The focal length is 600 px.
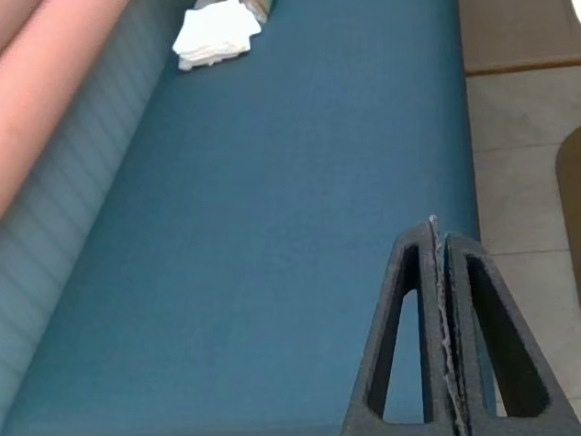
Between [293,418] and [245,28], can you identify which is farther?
[245,28]

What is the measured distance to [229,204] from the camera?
79.3 cm

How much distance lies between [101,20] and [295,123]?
28.9cm

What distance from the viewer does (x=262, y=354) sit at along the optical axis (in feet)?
2.02

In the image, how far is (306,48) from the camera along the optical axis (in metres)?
1.01

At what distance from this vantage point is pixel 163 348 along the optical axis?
658 millimetres

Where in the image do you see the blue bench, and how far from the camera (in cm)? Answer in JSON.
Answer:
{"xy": [251, 251], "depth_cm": 72.3}

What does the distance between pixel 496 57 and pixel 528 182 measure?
0.45 meters

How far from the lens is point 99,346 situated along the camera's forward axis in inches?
27.06

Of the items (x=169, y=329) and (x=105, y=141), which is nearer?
(x=169, y=329)

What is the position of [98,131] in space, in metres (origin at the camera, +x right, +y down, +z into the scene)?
(-0.264, -0.118, 0.901)

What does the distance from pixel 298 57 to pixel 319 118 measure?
17.5 cm

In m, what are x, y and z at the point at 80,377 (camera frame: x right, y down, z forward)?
(-0.222, 0.173, 0.666)

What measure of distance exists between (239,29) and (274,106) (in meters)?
0.23

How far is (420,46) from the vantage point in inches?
36.62

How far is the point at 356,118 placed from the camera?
33.28 inches

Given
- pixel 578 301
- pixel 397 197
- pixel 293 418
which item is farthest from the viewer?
pixel 578 301

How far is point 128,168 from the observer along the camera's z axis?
2.974 feet
